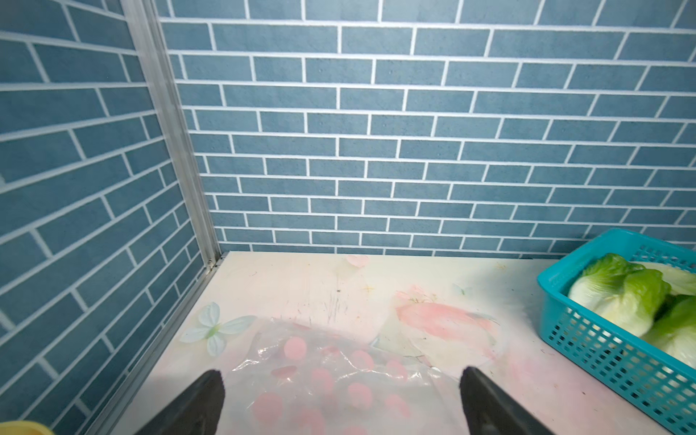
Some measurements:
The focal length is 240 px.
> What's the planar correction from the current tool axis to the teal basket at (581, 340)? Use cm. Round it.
right: 34 / down: 19
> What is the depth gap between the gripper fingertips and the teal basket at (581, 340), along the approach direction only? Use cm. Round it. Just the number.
18
